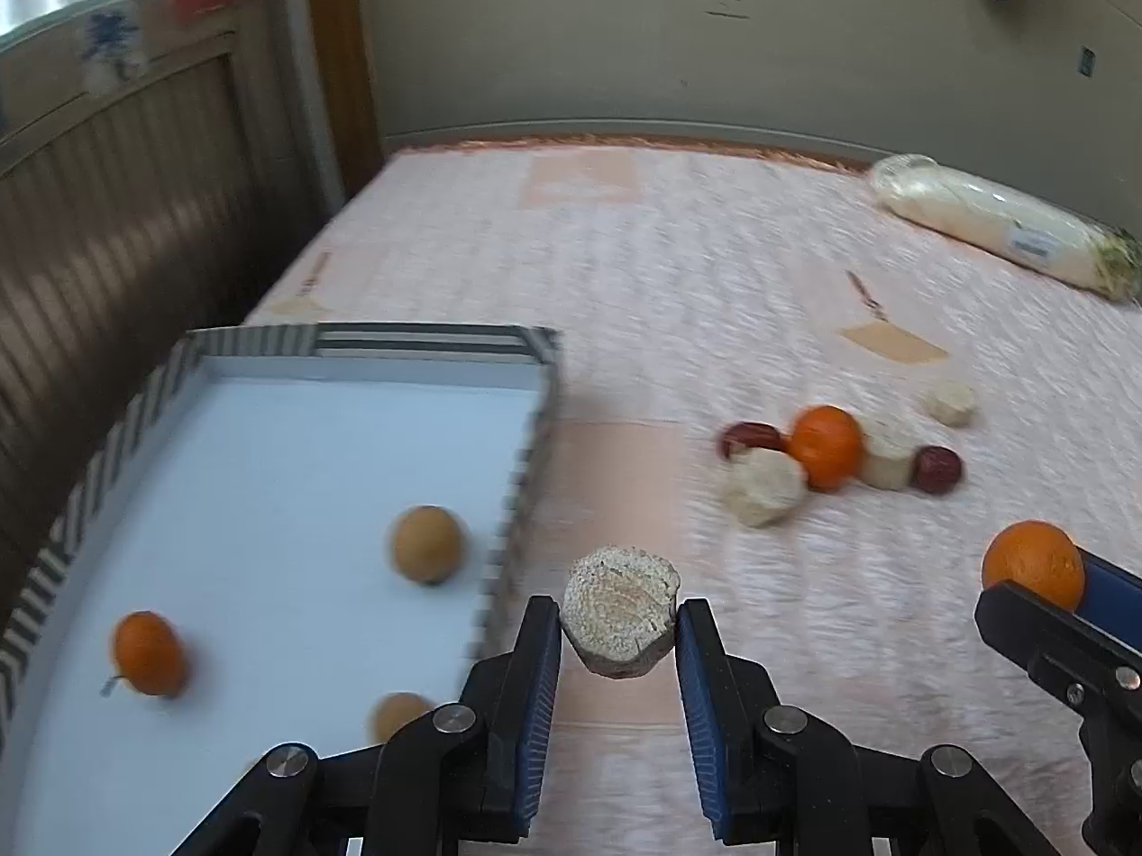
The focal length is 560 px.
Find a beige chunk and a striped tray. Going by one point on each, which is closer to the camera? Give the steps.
Beige chunk: pixel (619, 602), depth ≈ 11.2 cm
Striped tray: pixel (494, 377), depth ≈ 25.3 cm
Comparison: 11.2 < 25.3
Closer to the camera: beige chunk
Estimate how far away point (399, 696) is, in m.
0.149
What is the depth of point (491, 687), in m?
0.089
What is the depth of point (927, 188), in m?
0.381
